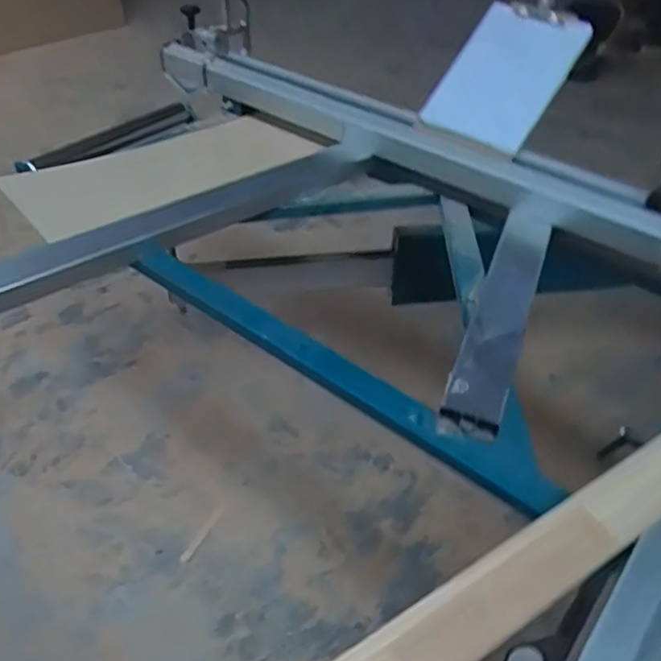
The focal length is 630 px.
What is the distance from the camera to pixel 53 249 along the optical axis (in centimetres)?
107.4

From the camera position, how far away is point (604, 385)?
193.8 centimetres

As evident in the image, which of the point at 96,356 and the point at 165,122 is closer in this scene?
the point at 165,122

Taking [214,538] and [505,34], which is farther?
[214,538]

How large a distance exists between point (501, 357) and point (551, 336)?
112.5 cm

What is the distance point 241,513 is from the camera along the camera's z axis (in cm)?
162.4

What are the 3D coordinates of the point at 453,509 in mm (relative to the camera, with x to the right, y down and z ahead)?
(318, 460, 1617)

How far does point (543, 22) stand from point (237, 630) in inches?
56.36

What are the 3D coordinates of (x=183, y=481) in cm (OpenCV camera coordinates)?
(-38.6, 39.7, 165.8)

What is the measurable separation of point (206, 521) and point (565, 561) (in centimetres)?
116.7

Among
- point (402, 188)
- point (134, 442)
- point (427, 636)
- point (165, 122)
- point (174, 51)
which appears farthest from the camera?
point (134, 442)

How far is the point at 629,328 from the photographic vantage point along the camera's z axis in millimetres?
1871

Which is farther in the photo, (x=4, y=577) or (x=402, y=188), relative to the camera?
(x=4, y=577)

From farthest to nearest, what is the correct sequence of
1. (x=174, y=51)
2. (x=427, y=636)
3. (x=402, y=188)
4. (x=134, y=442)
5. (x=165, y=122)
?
(x=134, y=442) > (x=174, y=51) > (x=165, y=122) > (x=402, y=188) > (x=427, y=636)

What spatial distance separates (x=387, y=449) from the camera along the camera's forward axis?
5.612ft

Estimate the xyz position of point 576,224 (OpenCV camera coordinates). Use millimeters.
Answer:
(429, -186, 1096)

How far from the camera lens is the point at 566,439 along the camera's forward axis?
2005mm

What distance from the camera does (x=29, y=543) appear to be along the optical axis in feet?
5.181

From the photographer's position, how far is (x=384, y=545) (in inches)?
62.36

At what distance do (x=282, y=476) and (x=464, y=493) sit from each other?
479mm

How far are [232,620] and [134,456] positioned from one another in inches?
20.18

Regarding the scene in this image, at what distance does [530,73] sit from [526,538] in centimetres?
93.0

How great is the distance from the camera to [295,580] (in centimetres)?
153.8
